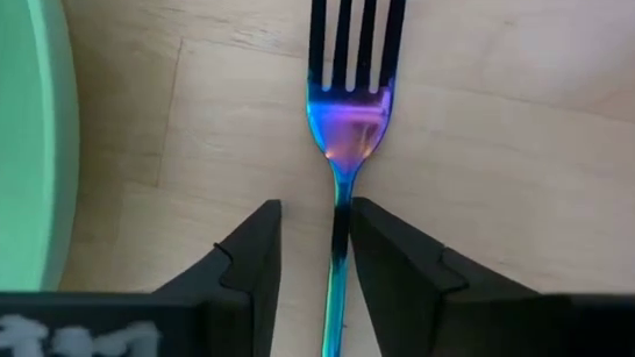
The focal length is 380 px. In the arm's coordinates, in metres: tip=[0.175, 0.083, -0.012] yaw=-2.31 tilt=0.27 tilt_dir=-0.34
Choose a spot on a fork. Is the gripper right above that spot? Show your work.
Fork: pixel (351, 125)
Spot straight below the gripper: (317, 208)
Offset right in the picture ≈ 0.009 m
Offset up in the picture ≈ 0.026 m
Picture right, in the arm's axes = (cos(yaw), sin(yaw)) = (cos(-2.31), sin(-2.31)) = (-0.674, -0.739)
Picture up, in the arm's axes = (-sin(yaw), cos(yaw)) = (0.739, -0.674)
Move = offset right × picture right + offset up × picture up = 0.009 × (-0.674, -0.739) + 0.026 × (0.739, -0.674) = (0.013, -0.024) m
Goal = tip + move = (0.175, 0.083) + (0.013, -0.024) = (0.188, 0.059) m
Length of the move = √(0.013² + (-0.024)²) = 0.027 m
Lined up (within 0.02 m)? 0.027 ≥ 0.02, so no
